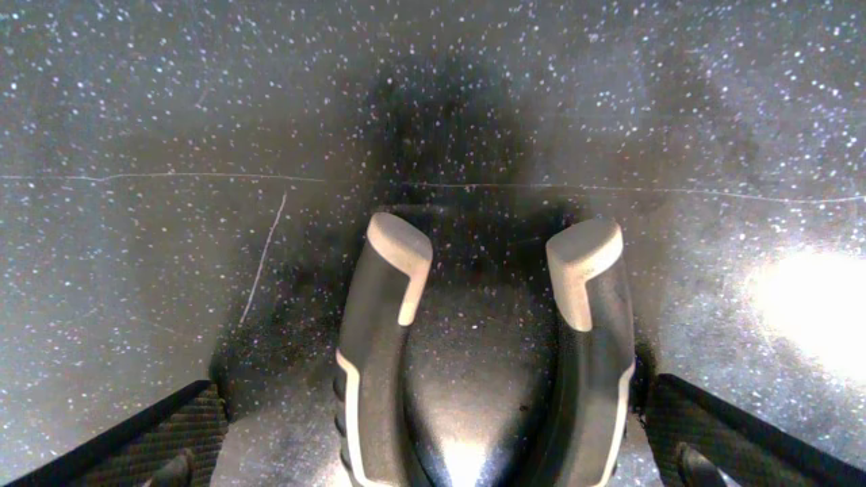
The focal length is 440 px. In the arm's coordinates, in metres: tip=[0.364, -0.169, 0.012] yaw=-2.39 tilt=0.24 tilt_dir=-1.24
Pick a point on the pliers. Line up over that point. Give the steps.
Pliers: pixel (386, 337)
Where the gripper would land: (424, 403)
Error right in the image ≈ -0.007 m
Error up in the image ≈ 0.023 m
Image right, in the arm's axes = (cos(yaw), sin(yaw)) = (cos(-2.39), sin(-2.39)) = (-0.731, -0.683)
Image up, in the arm's axes = (-sin(yaw), cos(yaw)) = (0.683, -0.731)
Move = error right × image right + error up × image up = -0.007 × (-0.731, -0.683) + 0.023 × (0.683, -0.731) = (0.021, -0.012) m
Goal = tip + move = (0.364, -0.169) + (0.021, -0.012) = (0.385, -0.181) m
Distance to move = √(0.021² + (-0.012)²) = 0.024 m
Lined up before the move (within 0.02 m)? 0.024 ≥ 0.02, so no
